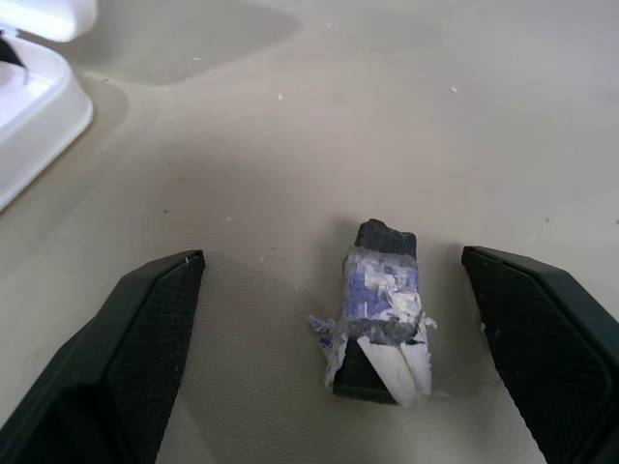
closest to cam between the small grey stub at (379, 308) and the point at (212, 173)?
The small grey stub at (379, 308) is in front.
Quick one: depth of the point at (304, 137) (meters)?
Its depth is about 0.125 meters.
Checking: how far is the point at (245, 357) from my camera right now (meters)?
The point at (245, 357) sits about 0.090 meters away.
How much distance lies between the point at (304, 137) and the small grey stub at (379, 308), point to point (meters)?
~0.066 meters
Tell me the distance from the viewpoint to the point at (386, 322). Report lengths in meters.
0.080 meters from the camera.
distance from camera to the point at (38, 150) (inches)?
4.4 inches, roughly.
